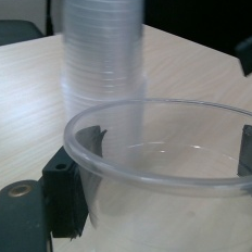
Need the closer of the spot at (251, 52) and the spot at (146, 40) to the camera. Reply in plain English.
Answer:
The spot at (251, 52) is nearer.
Is the spot at (155, 75) less than 20 centimetres out from the lens? (Y/N)
Answer:
N
Okay, the spot at (124, 49) versus the spot at (245, 153): which one's closer to the camera? Reply in plain English.
Answer:
The spot at (245, 153) is in front.
The spot at (155, 75) is how far from the spot at (146, 40)? Round it. Reply in plain English.
Answer:
Best guess: 17 centimetres.
